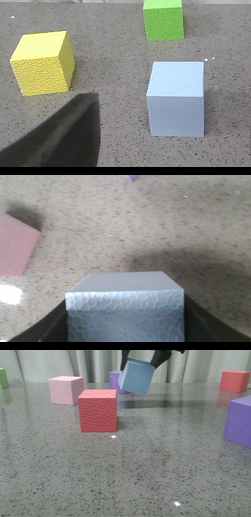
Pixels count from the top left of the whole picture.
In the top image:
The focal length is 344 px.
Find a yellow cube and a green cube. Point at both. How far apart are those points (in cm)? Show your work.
Yellow cube: pixel (43, 63), depth ≈ 43.9 cm
Green cube: pixel (163, 13), depth ≈ 53.0 cm
Offset in the image plane ≈ 16.4 cm
Depth offset = 53.0 − 43.9 = 9.1 cm
Straight-line distance = √(offset in the image plane² + depth offset²) = √(16.4² + 9.1²) = 18.8 cm
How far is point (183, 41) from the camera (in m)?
0.552
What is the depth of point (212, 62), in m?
0.502
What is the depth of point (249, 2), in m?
0.651
